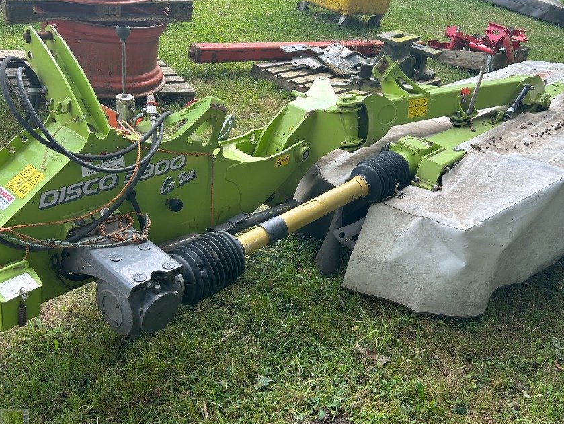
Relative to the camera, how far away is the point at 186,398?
258cm

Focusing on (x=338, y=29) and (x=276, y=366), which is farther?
(x=338, y=29)

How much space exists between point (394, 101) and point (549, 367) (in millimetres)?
1754

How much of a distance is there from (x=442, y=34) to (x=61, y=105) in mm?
8212

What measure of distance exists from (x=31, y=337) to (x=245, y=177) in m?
1.30

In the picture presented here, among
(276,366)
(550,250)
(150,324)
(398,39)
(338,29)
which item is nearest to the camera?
(150,324)

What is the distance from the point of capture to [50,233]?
233cm

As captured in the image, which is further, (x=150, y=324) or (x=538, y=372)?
(x=538, y=372)

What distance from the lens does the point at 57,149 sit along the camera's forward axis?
2112 mm

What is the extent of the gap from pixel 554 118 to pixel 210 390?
3.59 meters

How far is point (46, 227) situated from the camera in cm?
231

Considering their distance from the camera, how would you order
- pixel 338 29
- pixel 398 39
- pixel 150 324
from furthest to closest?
pixel 338 29 → pixel 398 39 → pixel 150 324

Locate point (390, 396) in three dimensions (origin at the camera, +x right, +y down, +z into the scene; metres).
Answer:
(0.52, 0.88, 2.74)

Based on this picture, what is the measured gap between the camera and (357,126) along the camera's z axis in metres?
3.45

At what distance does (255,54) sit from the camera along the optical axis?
6265mm

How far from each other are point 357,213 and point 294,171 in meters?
0.48

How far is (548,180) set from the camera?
10.8 feet

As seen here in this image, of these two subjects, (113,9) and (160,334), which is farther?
(113,9)

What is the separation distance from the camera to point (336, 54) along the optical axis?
260 inches

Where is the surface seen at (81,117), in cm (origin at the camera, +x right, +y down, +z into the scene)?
(-81, -38, 230)

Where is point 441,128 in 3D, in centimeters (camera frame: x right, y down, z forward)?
(121, -63, 423)

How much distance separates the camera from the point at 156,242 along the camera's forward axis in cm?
280

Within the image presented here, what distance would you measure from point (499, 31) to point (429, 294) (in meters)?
5.59
